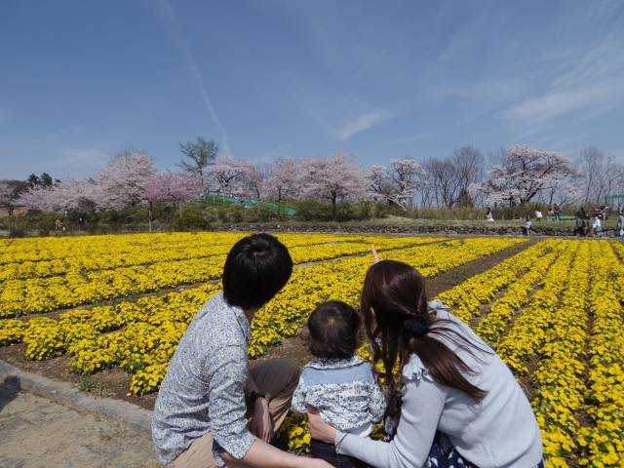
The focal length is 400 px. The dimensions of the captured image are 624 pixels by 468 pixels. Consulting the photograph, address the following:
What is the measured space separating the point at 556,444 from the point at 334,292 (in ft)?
16.8

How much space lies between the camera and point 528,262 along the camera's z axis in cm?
1127

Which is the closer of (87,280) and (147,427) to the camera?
(147,427)

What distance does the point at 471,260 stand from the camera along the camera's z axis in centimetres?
1245

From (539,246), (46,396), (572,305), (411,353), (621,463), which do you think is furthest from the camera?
(539,246)

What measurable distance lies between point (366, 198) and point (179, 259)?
32.0 metres

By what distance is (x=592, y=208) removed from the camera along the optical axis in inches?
1282

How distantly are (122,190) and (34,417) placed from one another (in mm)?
43853

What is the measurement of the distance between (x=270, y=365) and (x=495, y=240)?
18.5 meters

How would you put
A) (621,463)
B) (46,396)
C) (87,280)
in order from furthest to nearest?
(87,280) > (46,396) > (621,463)

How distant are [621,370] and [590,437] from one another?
5.57ft

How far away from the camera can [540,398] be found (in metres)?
3.57

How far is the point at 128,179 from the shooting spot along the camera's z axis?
142 feet

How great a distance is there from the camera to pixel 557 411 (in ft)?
10.5

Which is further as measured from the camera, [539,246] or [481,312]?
[539,246]

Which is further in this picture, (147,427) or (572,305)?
(572,305)

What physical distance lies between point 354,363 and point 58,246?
16570 mm

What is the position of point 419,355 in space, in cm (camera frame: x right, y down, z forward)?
(46, 51, 171)

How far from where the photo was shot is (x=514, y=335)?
493cm

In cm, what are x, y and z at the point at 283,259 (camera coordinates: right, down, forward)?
(-15, 13, 206)

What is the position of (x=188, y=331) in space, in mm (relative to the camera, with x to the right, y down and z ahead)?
(-644, 512, 2105)

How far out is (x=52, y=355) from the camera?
492cm

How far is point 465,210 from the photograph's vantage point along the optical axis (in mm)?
35469
